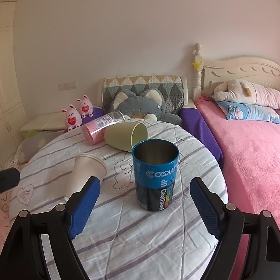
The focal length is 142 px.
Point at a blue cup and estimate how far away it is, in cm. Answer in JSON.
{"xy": [155, 175], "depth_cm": 17.9}
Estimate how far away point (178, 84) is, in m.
1.055
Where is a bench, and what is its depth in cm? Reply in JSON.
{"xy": [124, 233], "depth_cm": 19.3}
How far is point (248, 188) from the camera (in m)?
0.406
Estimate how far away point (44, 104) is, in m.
1.459
